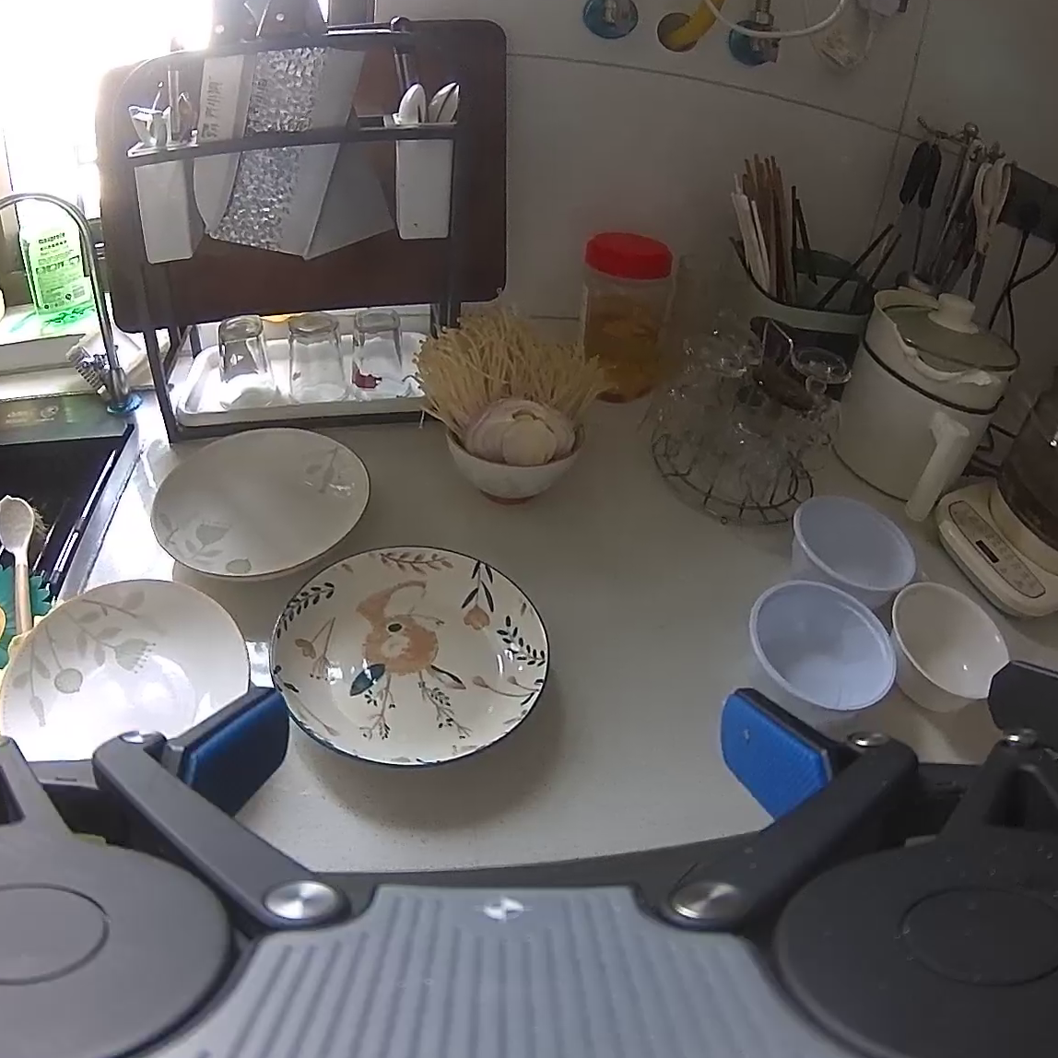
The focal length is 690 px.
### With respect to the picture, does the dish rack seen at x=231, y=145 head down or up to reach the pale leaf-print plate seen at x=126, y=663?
down

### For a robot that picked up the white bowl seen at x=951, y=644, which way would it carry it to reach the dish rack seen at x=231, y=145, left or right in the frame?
left

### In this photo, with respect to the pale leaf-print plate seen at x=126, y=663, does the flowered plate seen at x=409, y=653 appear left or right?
right

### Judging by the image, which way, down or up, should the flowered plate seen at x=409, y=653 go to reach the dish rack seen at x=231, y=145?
up

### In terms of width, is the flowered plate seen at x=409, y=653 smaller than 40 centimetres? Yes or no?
yes

